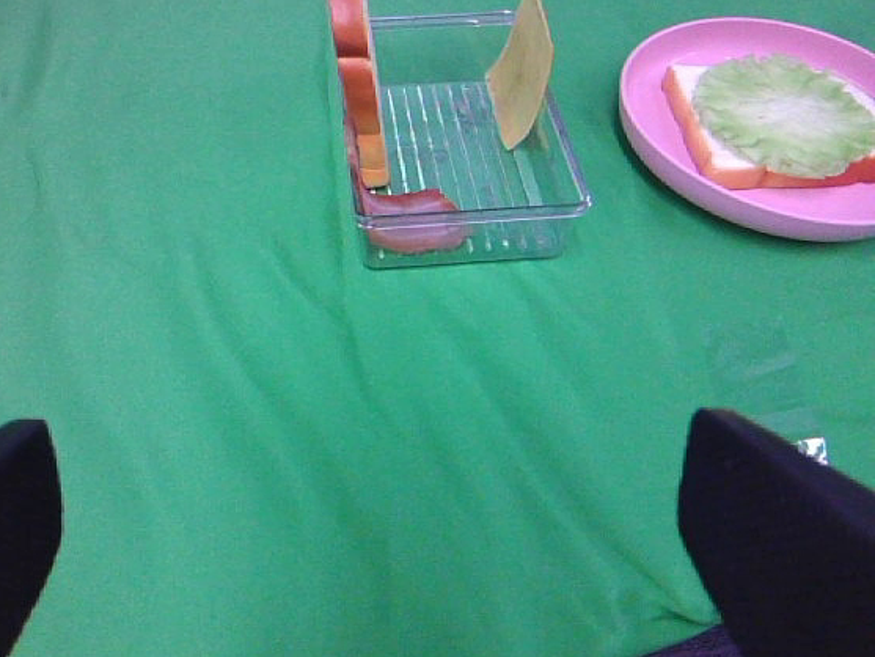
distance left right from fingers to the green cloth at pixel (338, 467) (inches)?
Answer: left 0.5 inches
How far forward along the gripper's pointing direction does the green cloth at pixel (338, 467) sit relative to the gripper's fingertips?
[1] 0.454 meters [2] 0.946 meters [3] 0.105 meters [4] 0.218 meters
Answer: [4]
